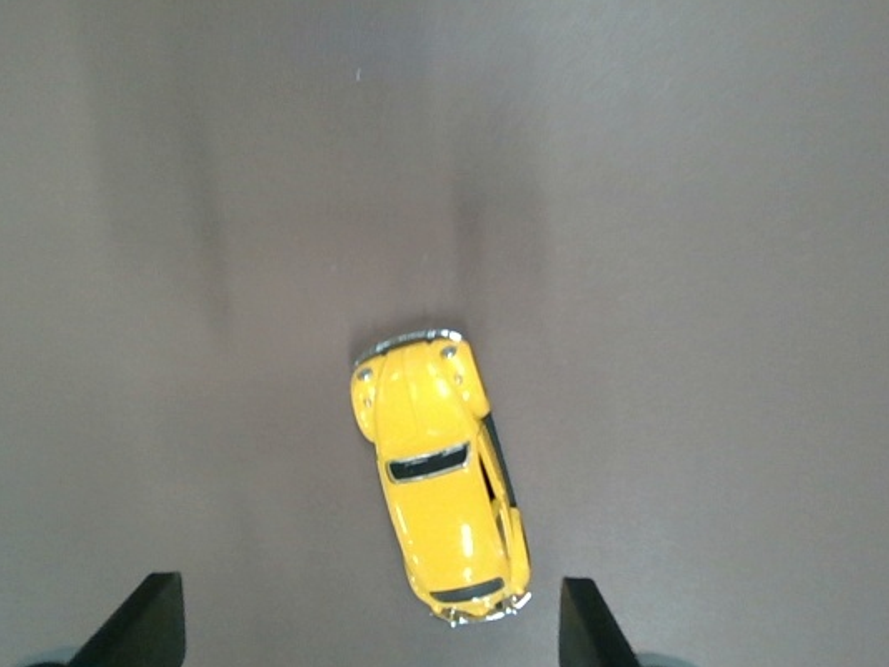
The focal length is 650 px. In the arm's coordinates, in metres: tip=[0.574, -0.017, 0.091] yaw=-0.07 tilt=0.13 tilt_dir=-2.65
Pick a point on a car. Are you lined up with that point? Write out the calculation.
Car: at (438, 474)
Going straight down, the gripper lands at: (403, 506)
Gap right in the image ≈ 0.011 m
Gap up in the image ≈ 0.012 m
Image right, in the arm's axes = (cos(yaw), sin(yaw)) = (cos(-0.07), sin(-0.07)) = (0.998, -0.070)
Image up, in the arm's axes = (-sin(yaw), cos(yaw)) = (0.070, 0.998)
Move = gap right × image right + gap up × image up = 0.011 × (0.998, -0.070) + 0.012 × (0.070, 0.998) = (0.012, 0.011) m
Target = tip + move = (0.574, -0.017) + (0.012, 0.011) = (0.586, -0.006) m
Distance to move = √(0.012² + 0.011²) = 0.016 m
Lined up (within 0.02 m)? 0.016 < 0.02, so yes
